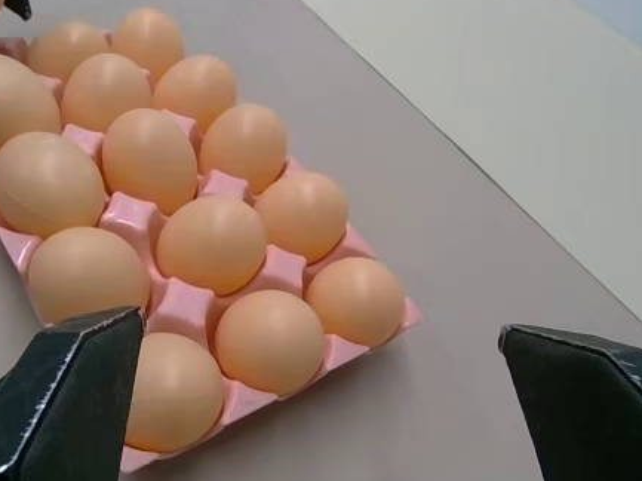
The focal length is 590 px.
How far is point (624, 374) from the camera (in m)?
0.070
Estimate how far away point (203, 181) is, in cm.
26.4
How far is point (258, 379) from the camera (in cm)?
20.5
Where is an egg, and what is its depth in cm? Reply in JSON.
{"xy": [178, 380], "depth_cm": 18.5}
